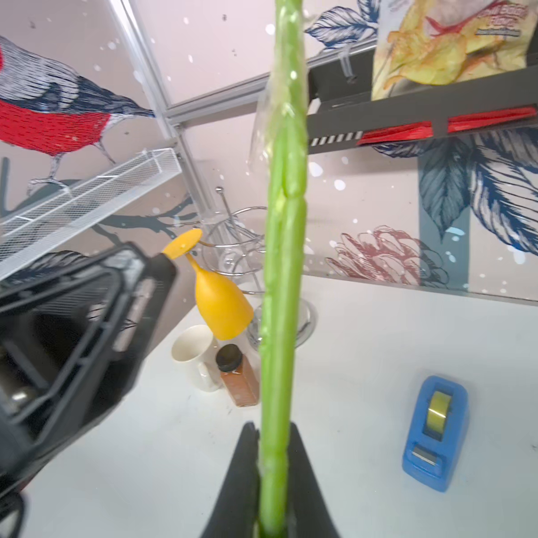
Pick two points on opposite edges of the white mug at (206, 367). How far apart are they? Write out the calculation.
Physical size ≈ 11.7 cm
Edge pixels: (183, 332), (220, 387)
Size in pixels = √((220 − 183)² + (387 − 332)²) = 66 px
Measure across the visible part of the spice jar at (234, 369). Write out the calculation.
Physical size ≈ 11.1 cm
Edge pixels: (223, 346), (251, 405)
Size in pixels = √((251 − 223)² + (405 − 346)²) = 65 px
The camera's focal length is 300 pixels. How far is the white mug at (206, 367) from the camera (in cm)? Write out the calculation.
Depth = focal length × physical size ÷ size in pixels = 300 × 11.7 ÷ 66 = 53.2 cm
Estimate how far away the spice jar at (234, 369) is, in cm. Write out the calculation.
Depth = focal length × physical size ÷ size in pixels = 300 × 11.1 ÷ 65 = 51.2 cm
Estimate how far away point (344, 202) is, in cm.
65.8
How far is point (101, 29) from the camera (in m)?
0.63
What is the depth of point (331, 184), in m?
0.65
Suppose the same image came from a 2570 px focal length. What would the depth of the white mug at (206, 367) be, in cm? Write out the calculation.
Depth = focal length × physical size ÷ size in pixels = 2570 × 11.7 ÷ 66 = 455.6 cm
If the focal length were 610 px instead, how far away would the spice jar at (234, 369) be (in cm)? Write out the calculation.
Depth = focal length × physical size ÷ size in pixels = 610 × 11.1 ÷ 65 = 104.2 cm
